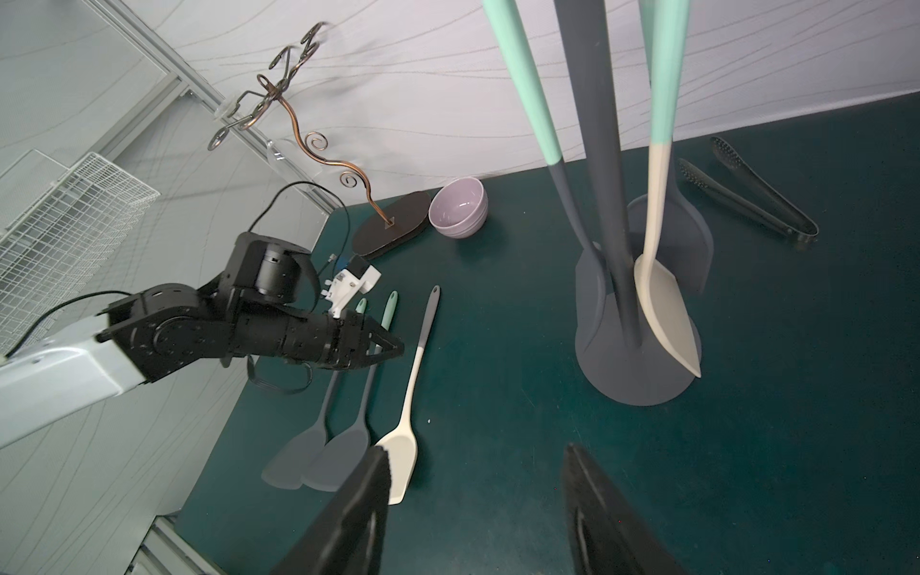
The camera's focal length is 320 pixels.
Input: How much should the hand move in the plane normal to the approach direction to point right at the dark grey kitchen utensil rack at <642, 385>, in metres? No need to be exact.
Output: It's 0.20 m right and 0.18 m down.
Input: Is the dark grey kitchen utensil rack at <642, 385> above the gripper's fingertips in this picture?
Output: Yes.
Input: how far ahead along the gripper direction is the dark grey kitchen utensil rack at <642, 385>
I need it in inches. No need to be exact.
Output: Around 9 in to go.
